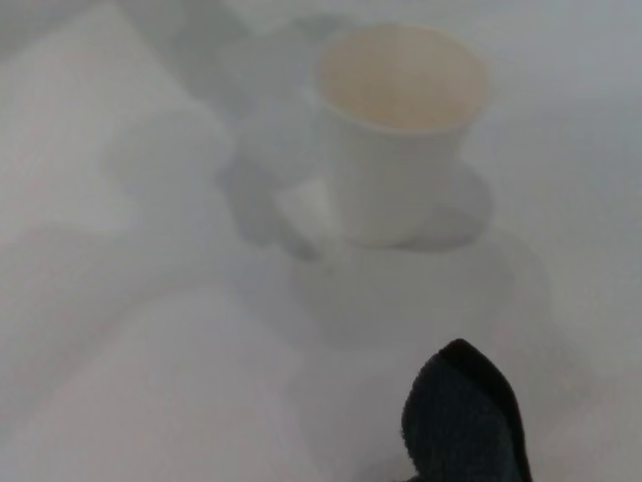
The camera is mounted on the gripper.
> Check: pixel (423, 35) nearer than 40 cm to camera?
Yes
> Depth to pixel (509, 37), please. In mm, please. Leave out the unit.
404
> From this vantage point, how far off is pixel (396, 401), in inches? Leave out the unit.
9.8
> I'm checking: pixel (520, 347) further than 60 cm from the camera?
No
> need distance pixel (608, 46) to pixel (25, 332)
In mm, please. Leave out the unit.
382
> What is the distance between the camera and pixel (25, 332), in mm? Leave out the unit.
258
